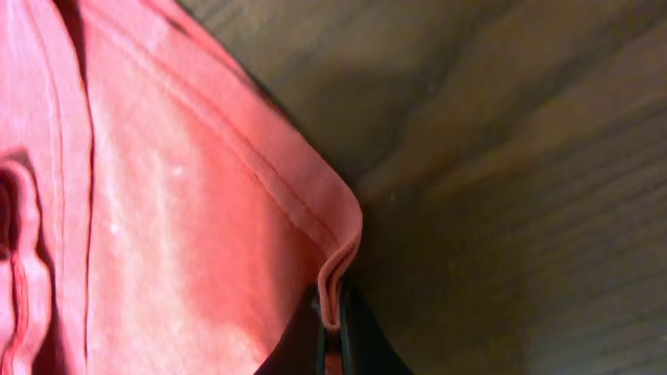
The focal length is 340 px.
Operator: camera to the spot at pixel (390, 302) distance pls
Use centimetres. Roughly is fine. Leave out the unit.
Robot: 10
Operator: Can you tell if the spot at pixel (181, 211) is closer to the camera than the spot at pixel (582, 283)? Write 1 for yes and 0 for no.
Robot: 0
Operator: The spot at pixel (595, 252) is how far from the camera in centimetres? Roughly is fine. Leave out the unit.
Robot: 8
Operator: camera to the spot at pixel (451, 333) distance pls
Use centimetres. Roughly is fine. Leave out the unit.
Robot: 9
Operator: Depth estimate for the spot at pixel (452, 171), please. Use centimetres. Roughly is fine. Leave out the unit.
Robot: 9
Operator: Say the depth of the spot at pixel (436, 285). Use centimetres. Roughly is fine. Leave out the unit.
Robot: 9
